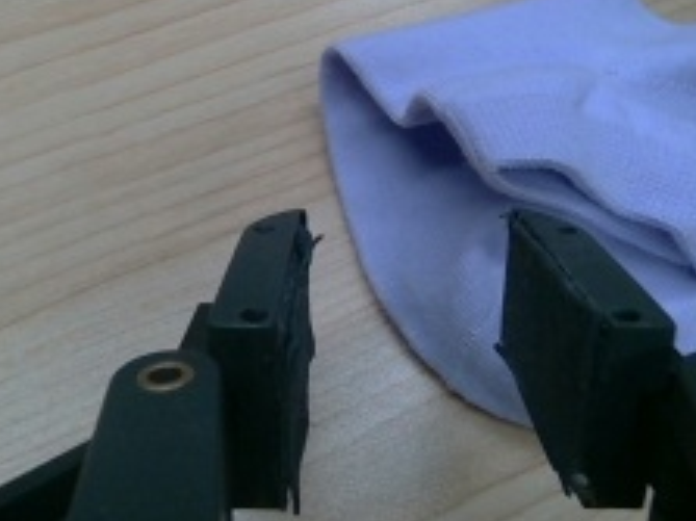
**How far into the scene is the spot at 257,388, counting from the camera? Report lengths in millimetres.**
76

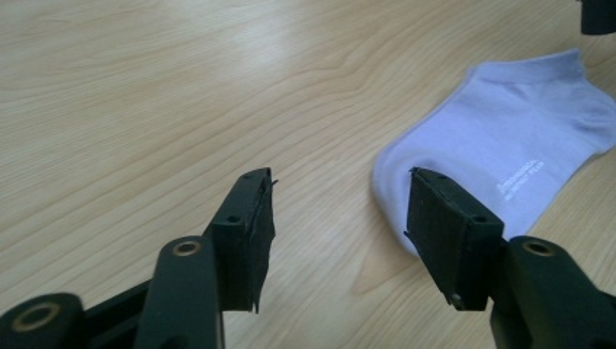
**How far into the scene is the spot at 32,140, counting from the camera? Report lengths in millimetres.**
182

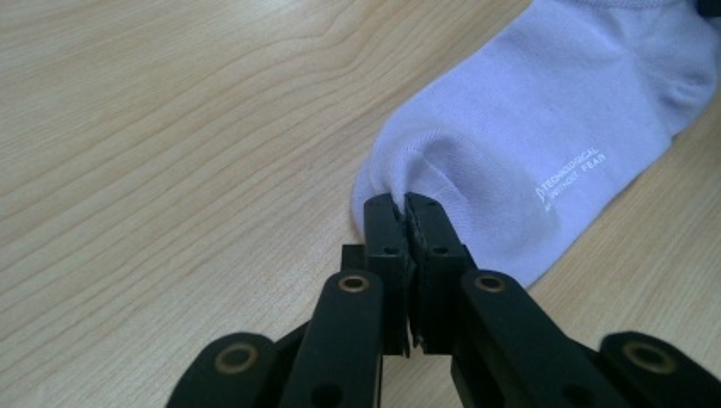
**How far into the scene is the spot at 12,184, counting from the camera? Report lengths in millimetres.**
151

